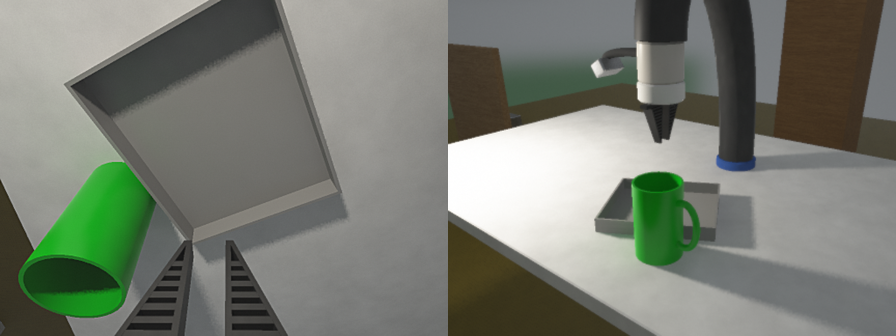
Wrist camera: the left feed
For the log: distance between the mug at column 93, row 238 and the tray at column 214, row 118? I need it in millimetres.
My estimate is 135 millimetres.
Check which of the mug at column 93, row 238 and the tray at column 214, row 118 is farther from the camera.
I think the tray.
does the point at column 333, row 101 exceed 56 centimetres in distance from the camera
no
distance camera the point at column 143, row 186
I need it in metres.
Approximately 0.259 metres.
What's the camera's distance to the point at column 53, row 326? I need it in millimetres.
2036 millimetres from the camera.
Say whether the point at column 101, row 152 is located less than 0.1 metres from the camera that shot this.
no
